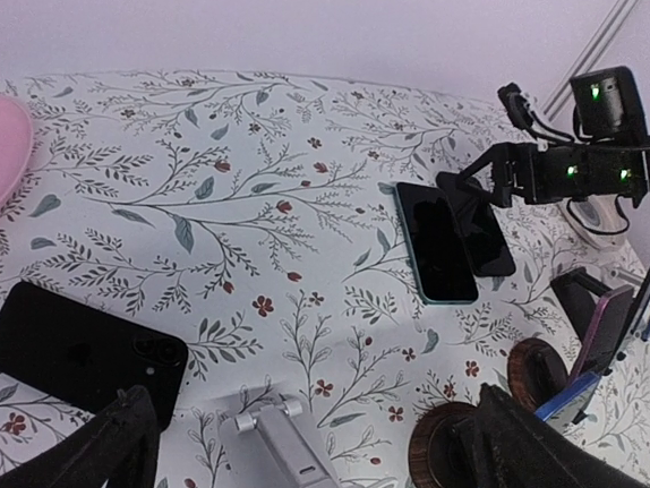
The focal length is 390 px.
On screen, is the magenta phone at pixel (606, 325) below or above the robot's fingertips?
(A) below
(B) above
(B)
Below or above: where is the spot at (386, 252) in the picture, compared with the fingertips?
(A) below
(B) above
(B)
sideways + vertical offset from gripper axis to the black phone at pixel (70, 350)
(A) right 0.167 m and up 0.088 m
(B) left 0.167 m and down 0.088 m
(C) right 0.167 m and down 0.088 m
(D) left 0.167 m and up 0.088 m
(B)
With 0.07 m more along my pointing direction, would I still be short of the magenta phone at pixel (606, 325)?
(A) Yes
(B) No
(A)
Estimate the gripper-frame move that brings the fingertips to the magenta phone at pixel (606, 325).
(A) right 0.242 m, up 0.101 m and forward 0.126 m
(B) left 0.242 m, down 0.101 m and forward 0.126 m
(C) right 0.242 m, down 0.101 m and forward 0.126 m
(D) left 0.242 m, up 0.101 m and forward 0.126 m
(C)
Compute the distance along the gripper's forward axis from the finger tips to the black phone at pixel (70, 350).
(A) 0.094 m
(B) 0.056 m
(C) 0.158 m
(A)
